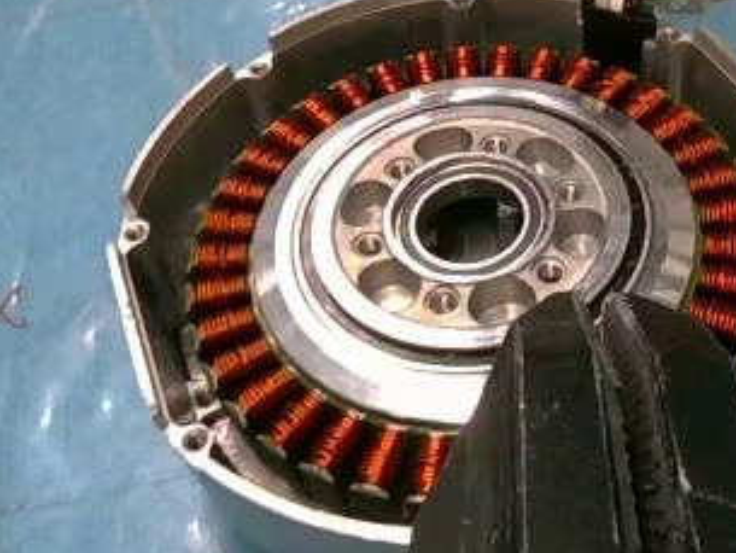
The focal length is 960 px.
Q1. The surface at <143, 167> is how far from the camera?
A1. Approx. 13.6 cm.

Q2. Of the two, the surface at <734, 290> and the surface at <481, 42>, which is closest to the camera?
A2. The surface at <734, 290>.

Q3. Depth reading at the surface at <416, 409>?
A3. Approx. 11.4 cm.

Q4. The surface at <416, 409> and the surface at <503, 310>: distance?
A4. Approx. 1.9 cm.

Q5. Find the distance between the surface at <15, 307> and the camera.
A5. Approx. 16.9 cm.

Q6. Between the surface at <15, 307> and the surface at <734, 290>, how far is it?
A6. Approx. 11.7 cm.

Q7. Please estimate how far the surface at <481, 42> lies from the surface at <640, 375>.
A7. Approx. 9.3 cm.

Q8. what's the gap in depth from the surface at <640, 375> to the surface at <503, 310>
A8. Approx. 4.8 cm.

